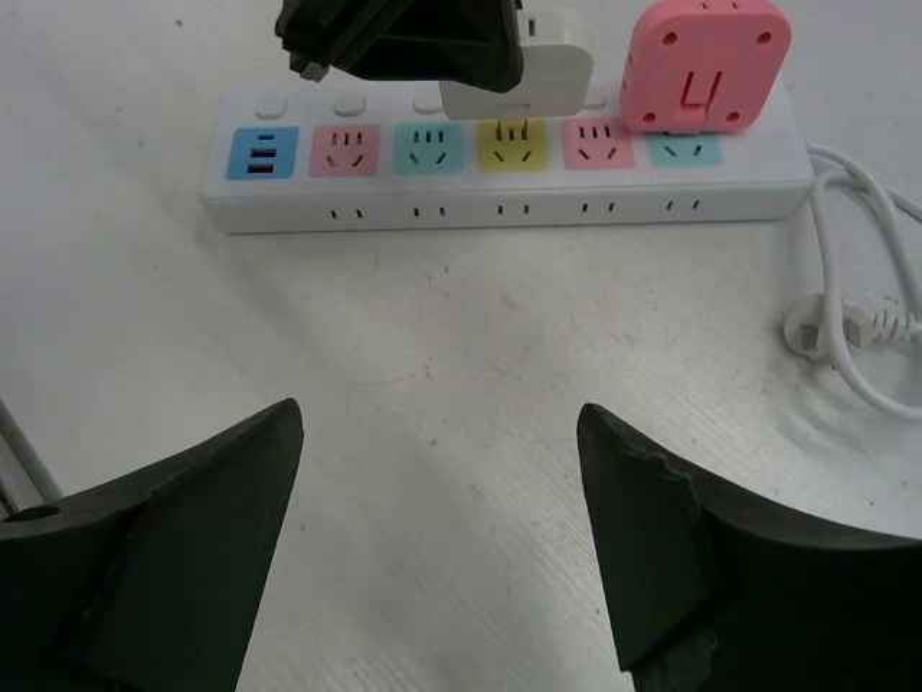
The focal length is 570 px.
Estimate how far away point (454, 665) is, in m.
0.217
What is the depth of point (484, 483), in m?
0.245
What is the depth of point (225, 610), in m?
0.102
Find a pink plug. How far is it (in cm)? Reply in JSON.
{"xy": [702, 68], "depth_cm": 25.0}
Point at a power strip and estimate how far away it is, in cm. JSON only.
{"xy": [347, 154], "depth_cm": 28.5}
